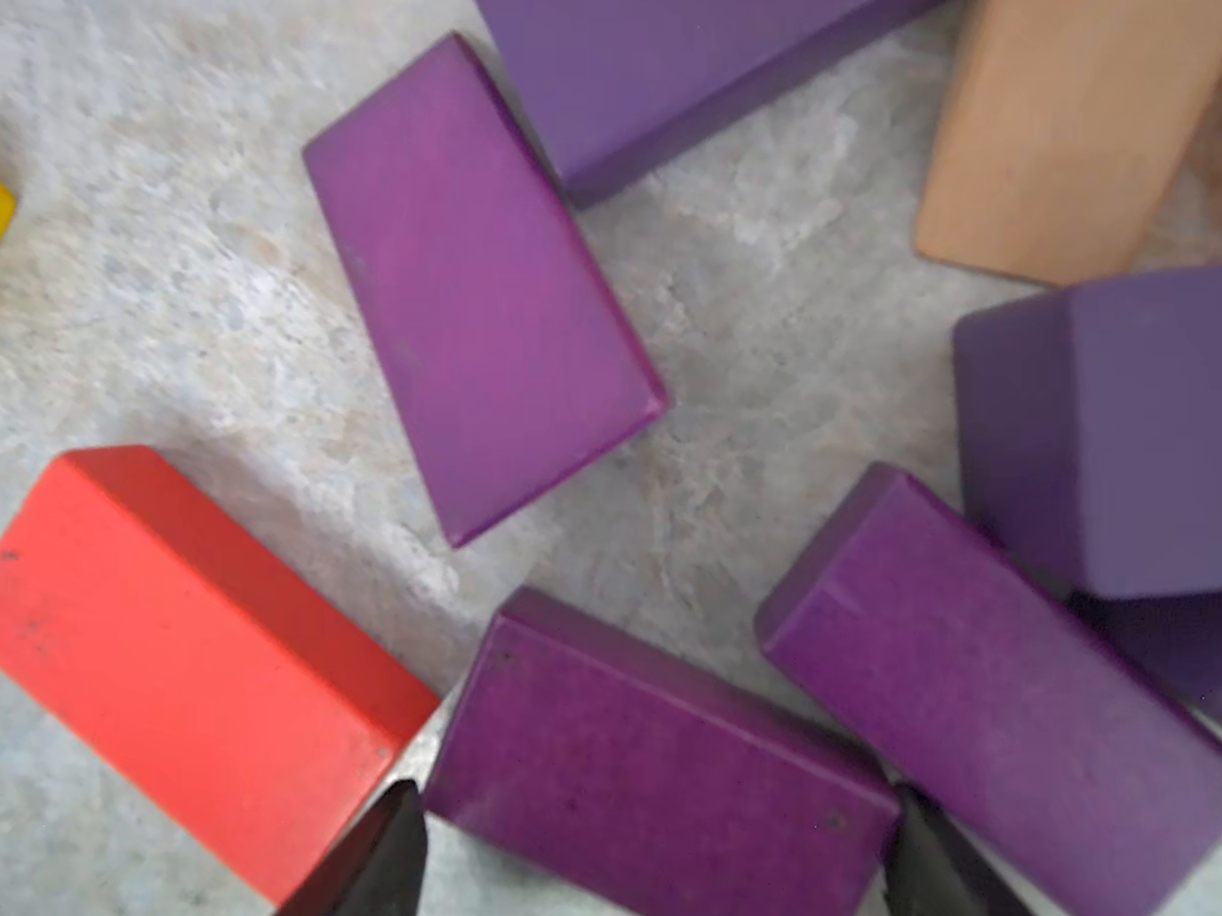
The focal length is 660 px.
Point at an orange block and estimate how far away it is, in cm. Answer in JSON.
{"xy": [227, 690], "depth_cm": 9.1}
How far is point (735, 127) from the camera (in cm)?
9.1
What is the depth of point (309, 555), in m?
0.10
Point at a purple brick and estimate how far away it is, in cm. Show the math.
Location: (907, 628)
Edges: (927, 791), (1075, 619)
Size in pixels = √((1075 − 927)² + (791 − 619)²) = 227 px
Real size ≈ 2.8 cm
Distance from the camera = focal length × real size ÷ size in pixels = 660 × 2.8 ÷ 227 = 8.1 cm
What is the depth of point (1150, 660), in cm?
8.2
